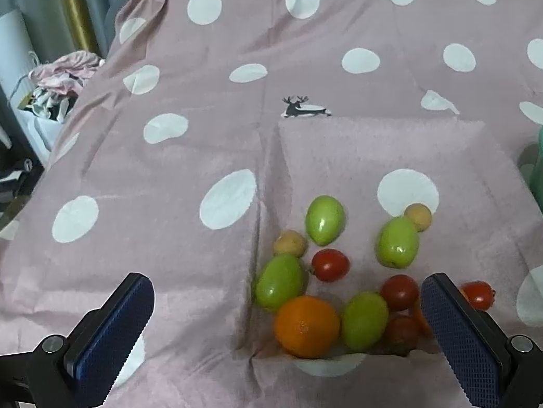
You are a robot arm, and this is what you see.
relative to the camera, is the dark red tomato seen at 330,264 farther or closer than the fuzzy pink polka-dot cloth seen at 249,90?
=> closer
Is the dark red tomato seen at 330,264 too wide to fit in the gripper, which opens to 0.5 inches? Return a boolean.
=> true
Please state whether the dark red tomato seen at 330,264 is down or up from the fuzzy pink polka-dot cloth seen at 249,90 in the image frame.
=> down
